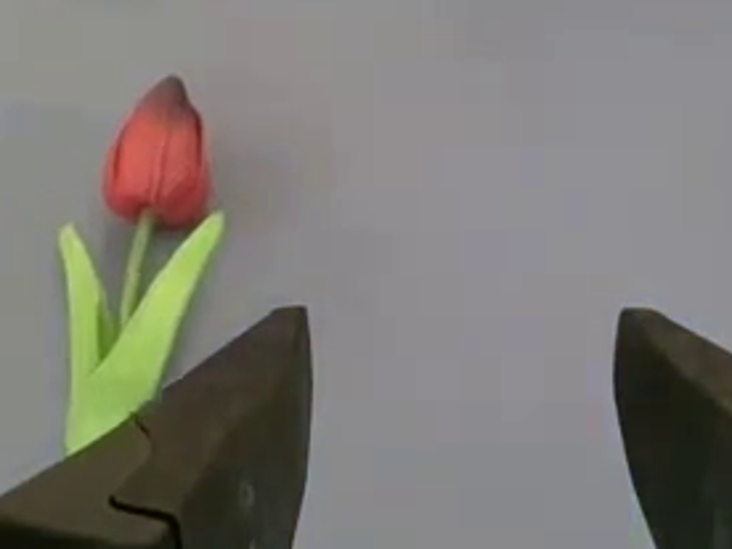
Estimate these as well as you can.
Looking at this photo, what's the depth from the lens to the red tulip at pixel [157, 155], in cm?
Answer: 26.7 cm.
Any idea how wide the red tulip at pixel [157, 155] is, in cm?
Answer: 3.0 cm.
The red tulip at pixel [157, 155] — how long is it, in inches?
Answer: 1.8 in.
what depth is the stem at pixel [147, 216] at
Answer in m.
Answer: 0.270 m.
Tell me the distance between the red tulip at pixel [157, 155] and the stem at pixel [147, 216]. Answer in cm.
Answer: 2.0 cm.
